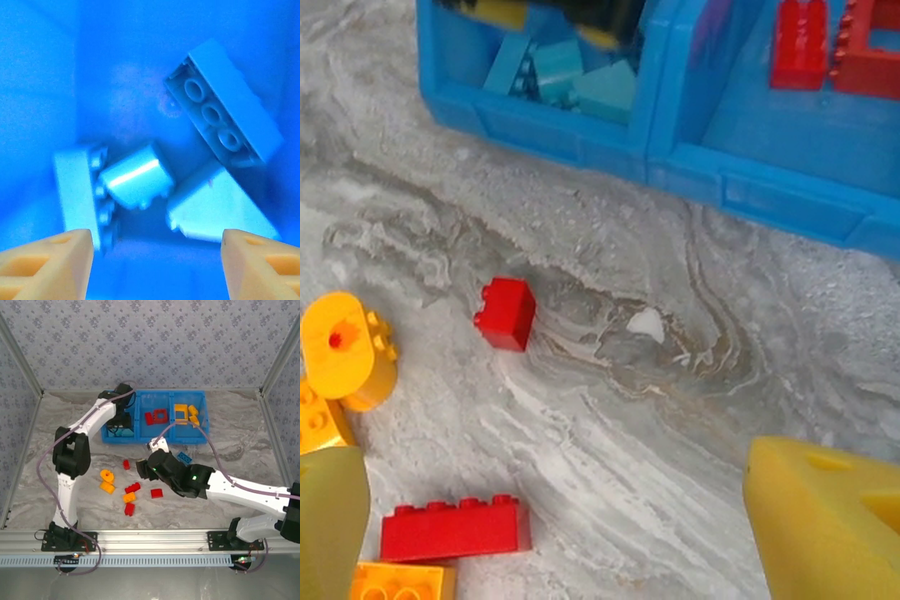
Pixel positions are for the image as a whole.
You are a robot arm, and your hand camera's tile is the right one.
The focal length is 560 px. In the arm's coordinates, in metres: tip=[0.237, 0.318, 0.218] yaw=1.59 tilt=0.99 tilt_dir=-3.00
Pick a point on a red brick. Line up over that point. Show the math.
Red brick: pixel (504, 313)
Where the gripper would land: (634, 544)
Gap right in the image ~ -0.057 m
Gap up in the image ~ 0.109 m
Image right, in the arm's axes = (cos(yaw), sin(yaw)) = (cos(1.59), sin(1.59)) = (-0.019, 1.000)
Image up, in the arm's axes = (-sin(yaw), cos(yaw)) = (-1.000, -0.019)
Move = gap right * image right + gap up * image up = -0.057 * (-0.019, 1.000) + 0.109 * (-1.000, -0.019) = (-0.108, -0.059) m
Goal = tip + move = (0.237, 0.318) + (-0.108, -0.059) = (0.129, 0.259) m
Distance to move = sqrt((-0.108)**2 + (-0.059)**2) = 0.123 m
Already lined up (within 0.02 m)? 0.123 >= 0.02, so no
